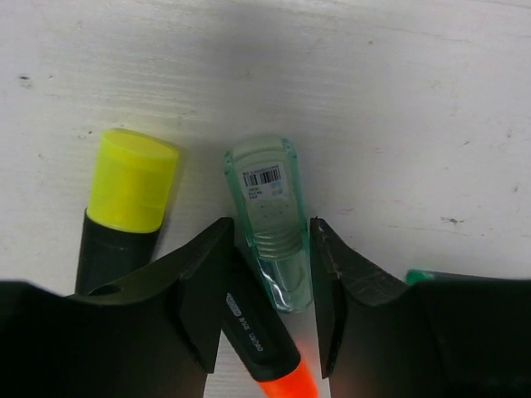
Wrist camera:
I need to move sideways to line up with the yellow-capped highlighter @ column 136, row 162, and the move is 4.4 cm to the left.
The camera's distance to the yellow-capped highlighter comes out to 11.9 cm.
